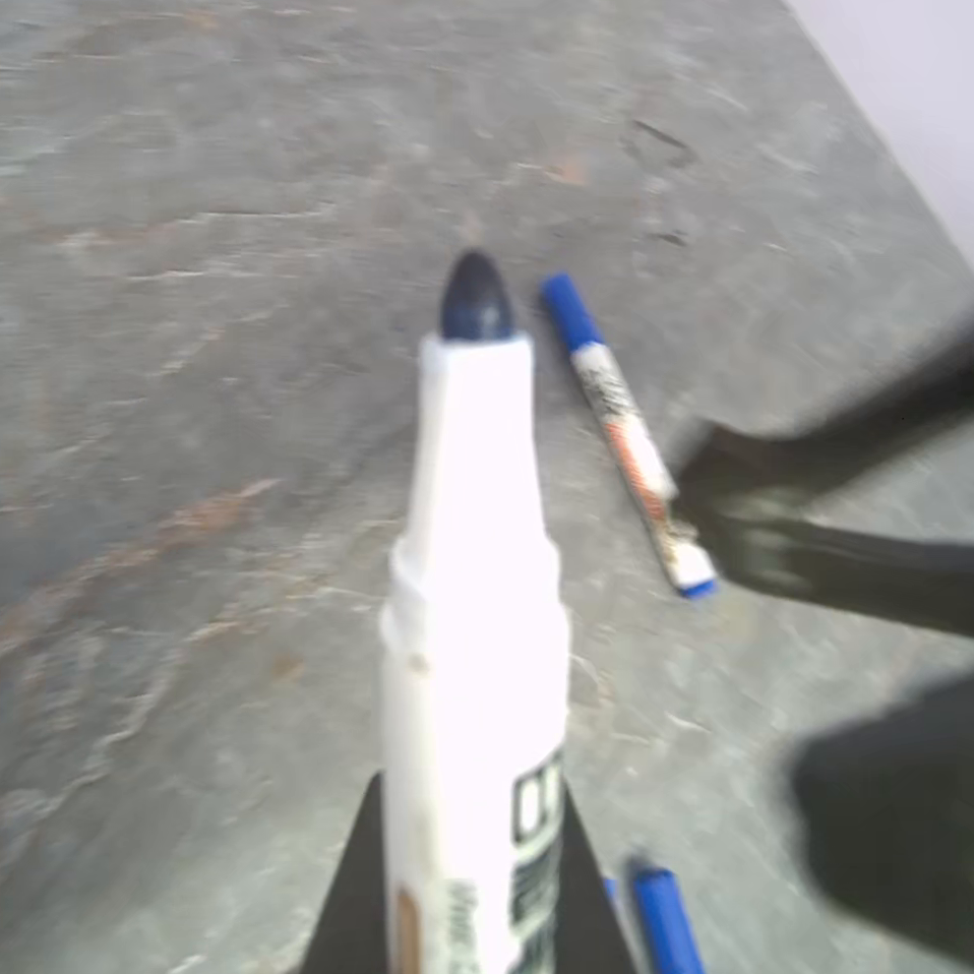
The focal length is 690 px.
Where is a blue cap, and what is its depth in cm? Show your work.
Position in the image: (561, 298)
Edges: (552, 276), (586, 346)
Size in the image = √((586 − 552)² + (346 − 276)²) = 78 px
True size ≈ 3.3 cm
Depth = focal length × true size / size in the image = 690 × 3.3 / 78 = 29.2 cm
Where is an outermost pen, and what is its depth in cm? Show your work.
Position in the image: (629, 425)
Edges: (552, 276), (702, 596)
Size in the image = √((702 − 552)² + (596 − 276)²) = 353 px
True size ≈ 13.7 cm
Depth = focal length × true size / size in the image = 690 × 13.7 / 353 = 26.8 cm
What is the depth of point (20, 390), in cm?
20.9
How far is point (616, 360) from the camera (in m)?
0.308
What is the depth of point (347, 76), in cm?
31.6
